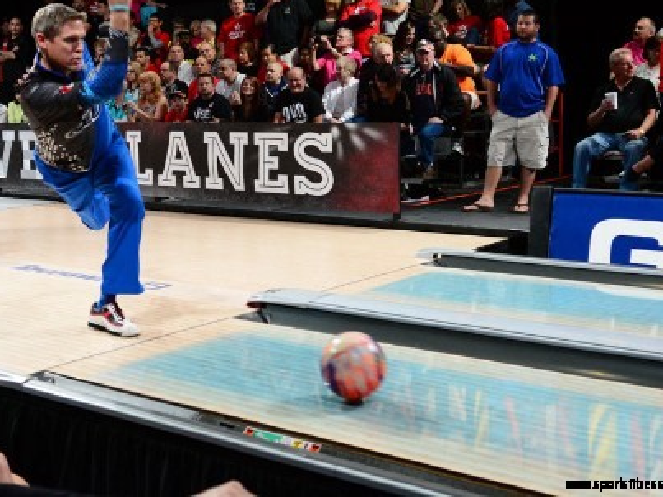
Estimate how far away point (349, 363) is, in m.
2.77
